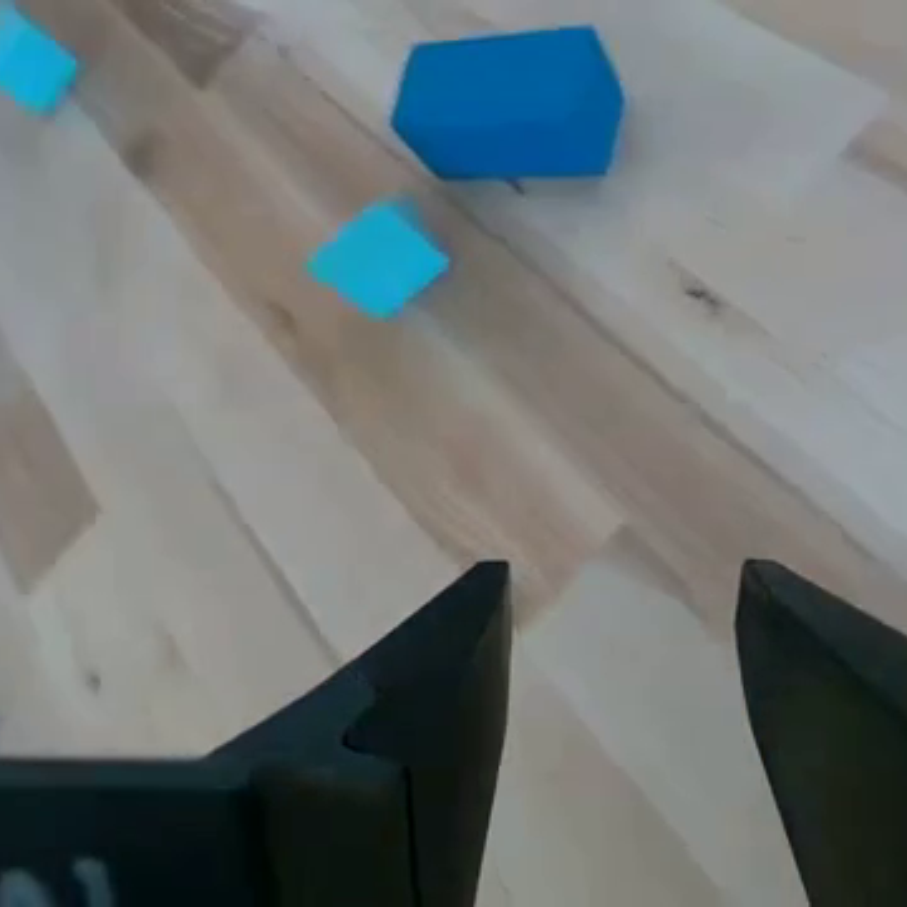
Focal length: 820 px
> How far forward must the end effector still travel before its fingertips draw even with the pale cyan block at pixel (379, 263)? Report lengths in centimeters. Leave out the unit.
16
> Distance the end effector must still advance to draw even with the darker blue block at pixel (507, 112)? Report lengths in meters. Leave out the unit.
0.16
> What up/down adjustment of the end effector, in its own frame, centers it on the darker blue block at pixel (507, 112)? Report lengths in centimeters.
7 up
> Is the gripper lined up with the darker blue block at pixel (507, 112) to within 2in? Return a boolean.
false
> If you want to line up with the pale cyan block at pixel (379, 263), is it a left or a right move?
left
